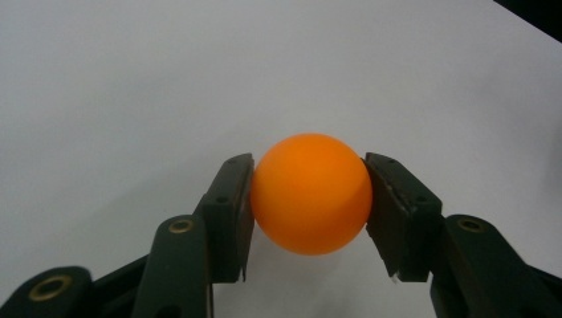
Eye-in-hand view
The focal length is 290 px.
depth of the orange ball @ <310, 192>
68 millimetres

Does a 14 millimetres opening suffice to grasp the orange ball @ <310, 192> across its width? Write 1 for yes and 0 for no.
0

